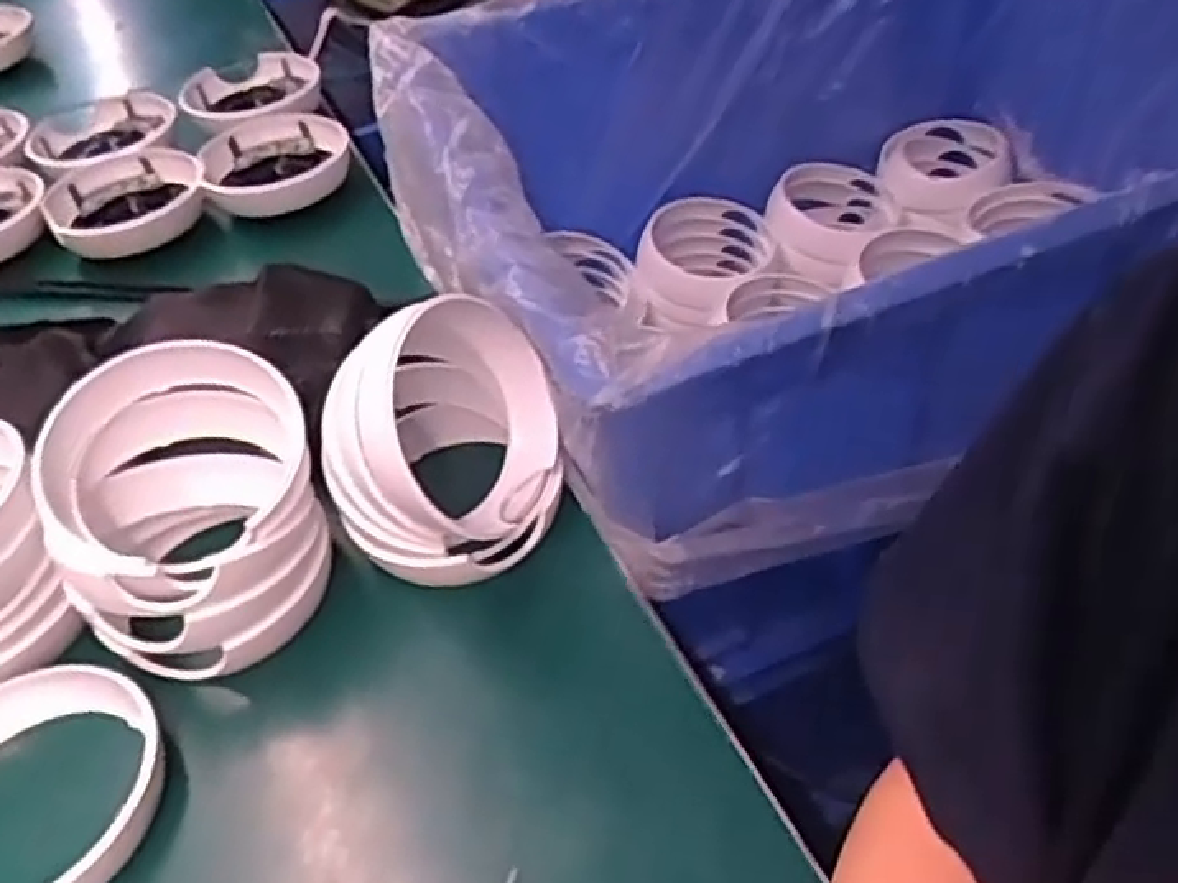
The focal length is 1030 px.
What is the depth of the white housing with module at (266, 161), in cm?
80.1
